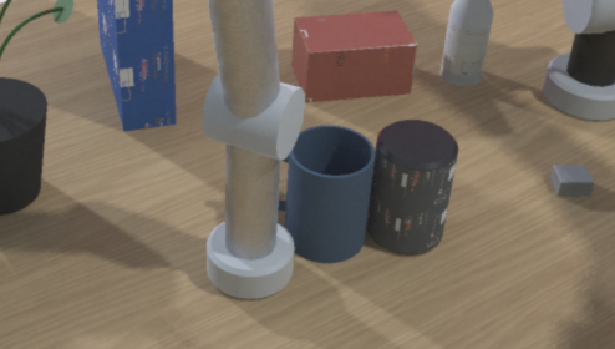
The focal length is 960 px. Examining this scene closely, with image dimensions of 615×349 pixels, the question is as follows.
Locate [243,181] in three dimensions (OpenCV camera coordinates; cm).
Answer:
(-5.3, 0.6, 79.6)

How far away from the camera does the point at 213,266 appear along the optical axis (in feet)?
2.801

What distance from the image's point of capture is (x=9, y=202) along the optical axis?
918mm

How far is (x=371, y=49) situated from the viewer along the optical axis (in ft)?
3.540

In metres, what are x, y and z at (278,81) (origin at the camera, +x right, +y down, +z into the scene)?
(-0.023, -0.072, 0.743)

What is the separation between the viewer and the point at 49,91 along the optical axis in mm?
1095

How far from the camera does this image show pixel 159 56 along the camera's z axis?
99.8cm

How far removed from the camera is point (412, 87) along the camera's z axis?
3.749 feet

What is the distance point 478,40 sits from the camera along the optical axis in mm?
1114

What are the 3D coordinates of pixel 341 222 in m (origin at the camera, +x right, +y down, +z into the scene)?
(0.031, 0.043, 0.873)

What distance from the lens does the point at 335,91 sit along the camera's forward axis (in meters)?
1.105

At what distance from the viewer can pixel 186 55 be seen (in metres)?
1.172
